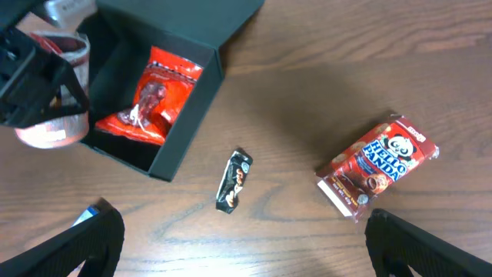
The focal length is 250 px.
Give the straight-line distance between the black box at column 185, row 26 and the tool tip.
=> around 32.6 centimeters
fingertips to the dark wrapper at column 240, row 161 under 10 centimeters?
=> no
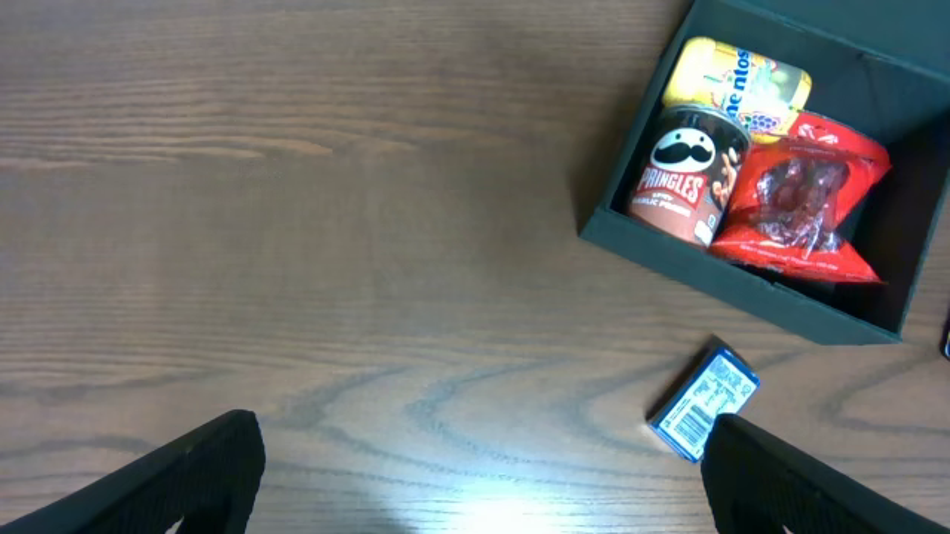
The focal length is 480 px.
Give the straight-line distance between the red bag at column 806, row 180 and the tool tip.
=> around 35.2 centimeters
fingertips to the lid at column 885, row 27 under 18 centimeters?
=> no
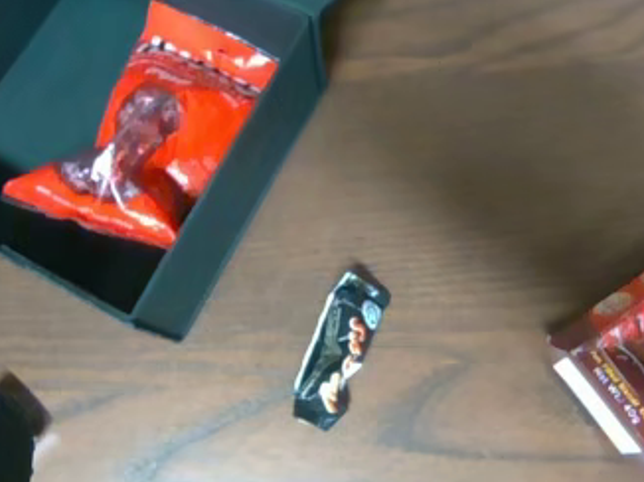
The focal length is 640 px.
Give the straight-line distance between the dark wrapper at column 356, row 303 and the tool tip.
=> around 25.4 centimeters
